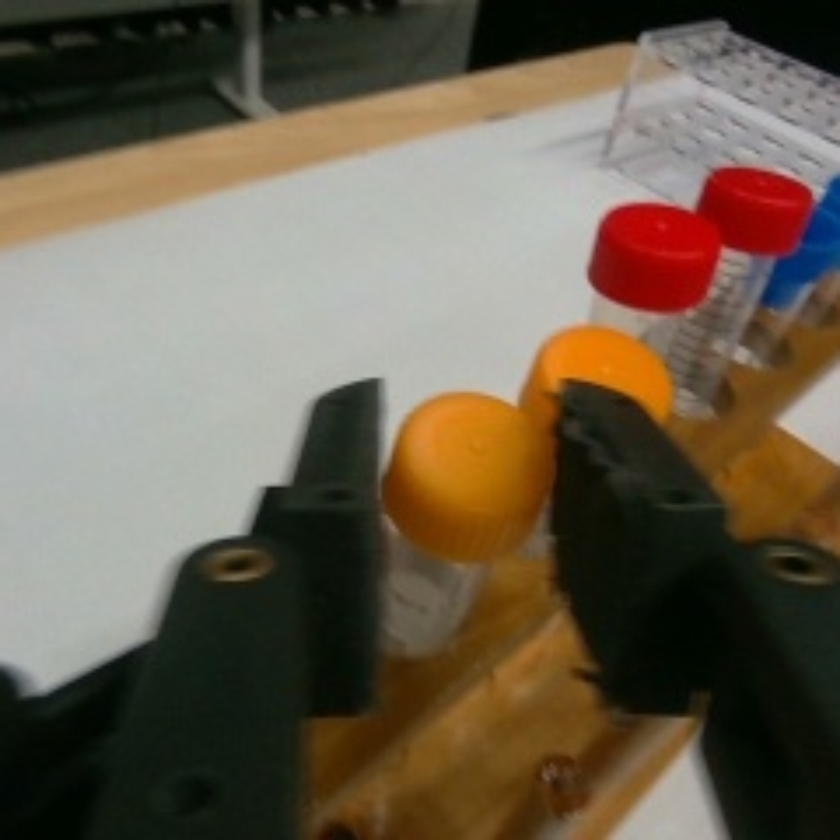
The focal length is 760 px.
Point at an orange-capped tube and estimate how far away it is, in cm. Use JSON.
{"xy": [467, 477], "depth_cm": 9.4}
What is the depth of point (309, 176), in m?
0.397
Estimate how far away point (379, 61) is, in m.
2.178
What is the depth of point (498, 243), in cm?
37.4
